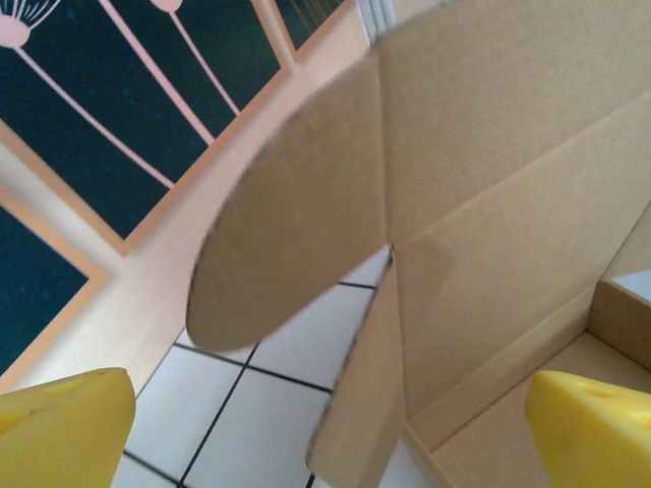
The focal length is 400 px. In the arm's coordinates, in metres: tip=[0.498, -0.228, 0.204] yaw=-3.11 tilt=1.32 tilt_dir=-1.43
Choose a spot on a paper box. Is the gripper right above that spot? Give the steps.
Paper box: at (488, 204)
Spot straight below the gripper: (329, 392)
Offset right in the image: about 0.048 m
Offset up in the image: about 0.036 m
Image right, in the arm's axes = (cos(yaw), sin(yaw)) = (cos(-3.11), sin(-3.11)) = (-1.000, -0.032)
Image up, in the arm's axes = (-sin(yaw), cos(yaw)) = (0.032, -1.000)
Move = offset right * image right + offset up * image up = 0.048 * (-1.000, -0.032) + 0.036 * (0.032, -1.000) = (-0.047, -0.038) m
Goal = tip + move = (0.498, -0.228) + (-0.047, -0.038) = (0.451, -0.266) m
Length of the move = sqrt((-0.047)^2 + (-0.038)^2) = 0.060 m
Lined up (within 0.02 m)? 0.060 >= 0.02, so no
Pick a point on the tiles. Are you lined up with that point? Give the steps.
Tiles: at (295, 350)
Spot straight below the gripper: (329, 392)
Offset right in the image: about -0.104 m
Offset up in the image: about 0.149 m
Image right, in the arm's axes = (cos(yaw), sin(yaw)) = (cos(-3.11), sin(-3.11)) = (-1.000, -0.032)
Image up, in the arm's axes = (-sin(yaw), cos(yaw)) = (0.032, -1.000)
Move = offset right * image right + offset up * image up = -0.104 * (-1.000, -0.032) + 0.149 * (0.032, -1.000) = (0.109, -0.146) m
Goal = tip + move = (0.498, -0.228) + (0.109, -0.146) = (0.607, -0.374) m
Length of the move = sqrt(0.109^2 + (-0.146)^2) = 0.182 m
Lined up (within 0.02 m)? 0.182 >= 0.02, so no
